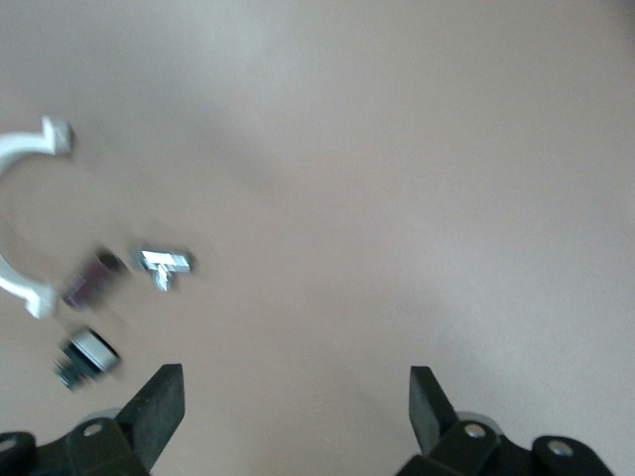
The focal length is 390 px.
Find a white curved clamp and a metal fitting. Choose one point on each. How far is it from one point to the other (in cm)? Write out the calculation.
White curved clamp: at (54, 141), depth ~ 36.9 cm
Metal fitting: at (162, 263), depth ~ 38.8 cm
Offset in the image plane ~ 15.4 cm
Depth offset = 38.8 - 36.9 = 1.9 cm
Total distance = sqrt(offset in the image plane**2 + depth offset**2) = sqrt(15.4**2 + 1.9**2) = 15.5 cm
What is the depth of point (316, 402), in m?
0.426
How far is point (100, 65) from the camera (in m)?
0.377
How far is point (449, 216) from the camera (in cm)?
38.9
